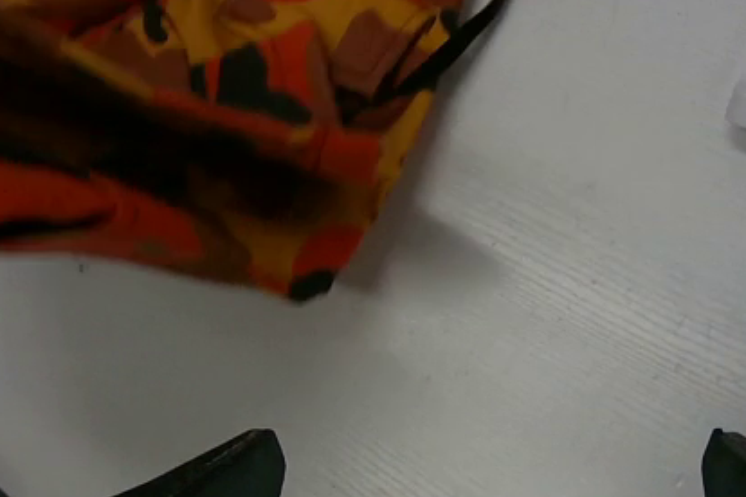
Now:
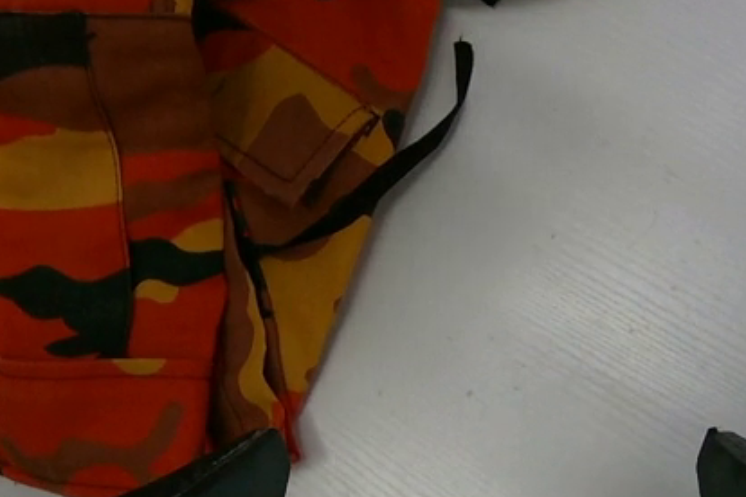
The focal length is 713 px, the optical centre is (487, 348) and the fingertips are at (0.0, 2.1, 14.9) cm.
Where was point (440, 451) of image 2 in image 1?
[405, 427]
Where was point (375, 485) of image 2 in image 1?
[353, 458]
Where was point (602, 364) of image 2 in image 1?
[535, 348]
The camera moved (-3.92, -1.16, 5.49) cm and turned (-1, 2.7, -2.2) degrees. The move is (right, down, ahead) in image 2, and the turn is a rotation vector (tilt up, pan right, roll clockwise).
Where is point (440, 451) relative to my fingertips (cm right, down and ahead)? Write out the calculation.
Same point in image 1: (405, 427)
Lens distortion: small
Corrected for the turn = (405, 427) rotated by (1, -2.7, 2.2) degrees = (368, 411)
Disparity in x = 368 - 440 = -72 px
Pixels from centre = 368 - 487 = -119 px
Depth = (focal length * move right - pixels from centre * move ahead) / disparity = (713 * (-3.92) - (-119) * 5.49) / (-72) = (-2794.96 - (-653.31)) / (-72) = -2141.65 / (-72) = 29.7 cm
Right of the camera = (x - centre x) * depth / focal length = (440 - 487) * 29.7 / 713 = -2.0 cm
Down from the camera = (y - centre y) * depth / focal length = (451 - 348) * 29.7 / 713 = 4.3 cm
From the fingertips = (right, down, depth) - fingertips = (-2.0, 4.3, 29.7) - (0.0, 2.1, 14.9) = (-2.0, 2.2, 14.8) cm
Between the fingers? no
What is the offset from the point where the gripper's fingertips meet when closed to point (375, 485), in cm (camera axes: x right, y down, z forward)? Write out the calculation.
Same point in image 1: (353, 458)
Lens distortion: small
Corrected for the turn = (353, 458) rotated by (1, -2.7, 2.2) degrees = (314, 440)
Disparity in x = 314 - 375 = -61 px
Pixels from centre = 314 - 487 = -173 px
Depth = (focal length * move right - pixels from centre * move ahead) / disparity = (713 * (-3.92) - (-173) * 5.49) / (-61) = (-2794.96 - (-949.77)) / (-61) = -1845.19 / (-61) = 30.2 cm
Right of the camera = (x - centre x) * depth / focal length = (375 - 487) * 30.2 / 713 = -4.7 cm
Down from the camera = (y - centre y) * depth / focal length = (485 - 348) * 30.2 / 713 = 5.8 cm
From the fingertips = (right, down, depth) - fingertips = (-4.7, 5.8, 30.2) - (0.0, 2.1, 14.9) = (-4.7, 3.7, 15.3) cm
Between the fingers? no
